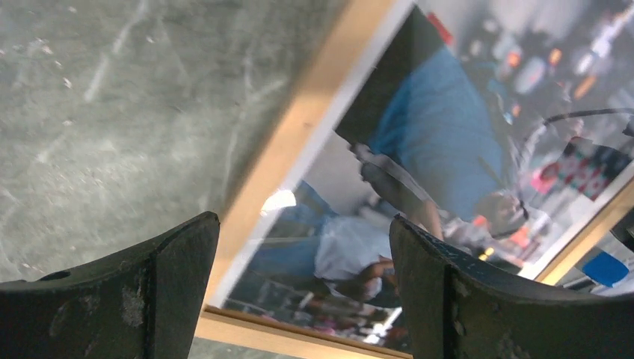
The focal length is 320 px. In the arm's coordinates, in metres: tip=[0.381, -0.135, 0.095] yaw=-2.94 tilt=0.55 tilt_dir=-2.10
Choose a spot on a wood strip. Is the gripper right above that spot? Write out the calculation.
Wood strip: at (613, 212)
Going straight down, the gripper lands at: (265, 161)
Error right in the image ≈ 0.337 m
Error up in the image ≈ -0.089 m
Image right, in the arm's axes = (cos(yaw), sin(yaw)) = (cos(-2.94), sin(-2.94)) = (-0.980, -0.200)
Image up, in the arm's axes = (-sin(yaw), cos(yaw)) = (0.200, -0.980)
Move = error right × image right + error up × image up = 0.337 × (-0.980, -0.200) + (-0.089) × (0.200, -0.980) = (-0.348, 0.020) m
New position = tip + move = (0.381, -0.135) + (-0.348, 0.020) = (0.033, -0.115) m
Distance to move = √((-0.348)² + 0.020²) = 0.349 m
Lined up (within 0.02 m)? 0.349 ≥ 0.02, so no
